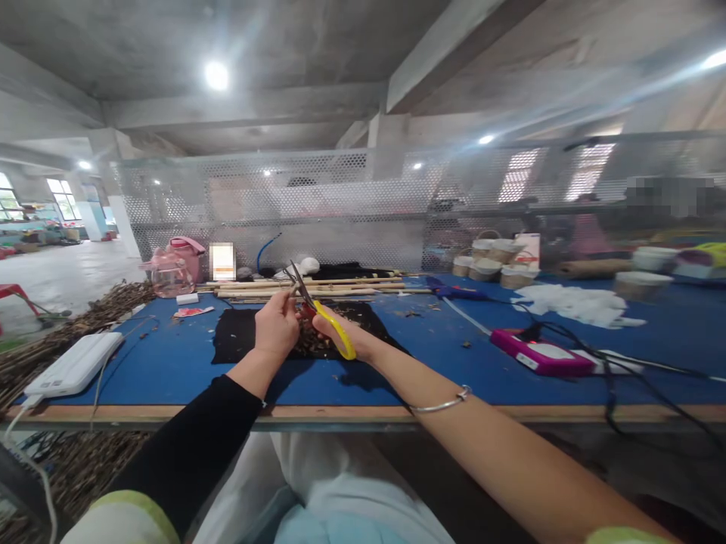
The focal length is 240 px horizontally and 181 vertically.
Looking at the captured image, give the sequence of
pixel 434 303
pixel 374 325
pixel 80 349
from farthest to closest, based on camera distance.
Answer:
1. pixel 434 303
2. pixel 374 325
3. pixel 80 349

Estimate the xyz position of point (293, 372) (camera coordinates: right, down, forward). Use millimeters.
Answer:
(-98, 199, 342)

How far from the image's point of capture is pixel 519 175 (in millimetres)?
9266

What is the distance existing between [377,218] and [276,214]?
0.321 m

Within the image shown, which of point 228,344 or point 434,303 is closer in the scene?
point 228,344

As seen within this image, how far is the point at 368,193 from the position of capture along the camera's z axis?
798mm

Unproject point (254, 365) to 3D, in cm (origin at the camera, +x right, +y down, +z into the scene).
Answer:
(-13.0, 15.9, 27.2)

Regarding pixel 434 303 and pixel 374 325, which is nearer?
pixel 374 325

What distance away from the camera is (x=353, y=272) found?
0.794m

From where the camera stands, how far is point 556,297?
72.6 cm

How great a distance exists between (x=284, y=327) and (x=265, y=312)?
39 millimetres

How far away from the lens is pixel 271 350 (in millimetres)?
295

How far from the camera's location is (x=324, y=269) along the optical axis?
79.0 cm

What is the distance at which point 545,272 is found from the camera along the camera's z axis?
1.096 m

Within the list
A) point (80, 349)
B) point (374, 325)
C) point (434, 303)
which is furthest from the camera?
point (434, 303)

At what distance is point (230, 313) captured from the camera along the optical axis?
490 mm

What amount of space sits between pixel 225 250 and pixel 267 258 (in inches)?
5.86

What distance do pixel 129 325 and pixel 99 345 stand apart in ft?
0.377

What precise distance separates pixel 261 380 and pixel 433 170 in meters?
8.123

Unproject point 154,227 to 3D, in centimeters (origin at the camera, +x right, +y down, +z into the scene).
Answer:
(-66.5, -20.0, 60.3)

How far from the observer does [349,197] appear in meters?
0.776

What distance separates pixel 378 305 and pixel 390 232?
1.383 ft
